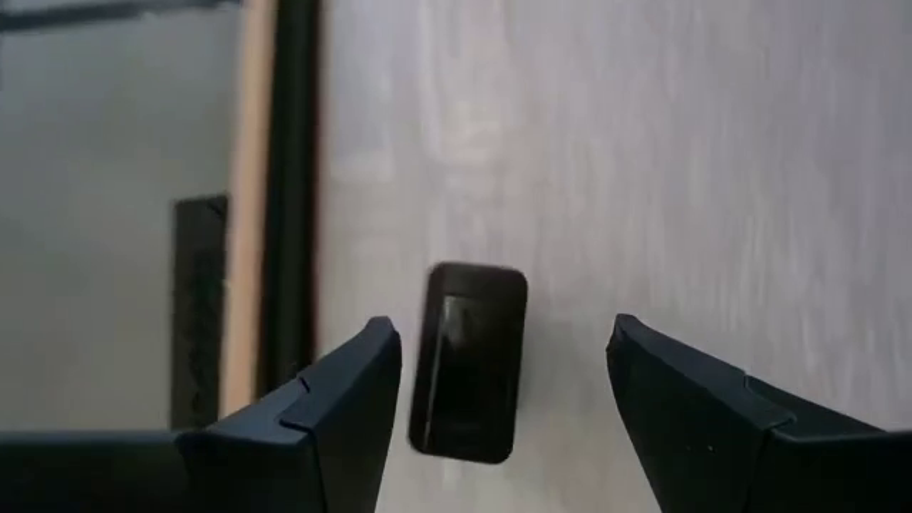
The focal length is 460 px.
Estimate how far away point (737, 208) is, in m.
0.221
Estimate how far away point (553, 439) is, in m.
0.209
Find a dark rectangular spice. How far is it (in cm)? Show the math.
Pixel: (469, 362)
Opposite edges: (458, 457), (479, 265)
Size in the image = √((479 − 458)² + (457 − 265)²) = 193 px
True size ≈ 5.7 cm
Depth = focal length × true size / size in the image = 460 × 5.7 / 193 = 13.6 cm
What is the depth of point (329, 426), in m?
0.064
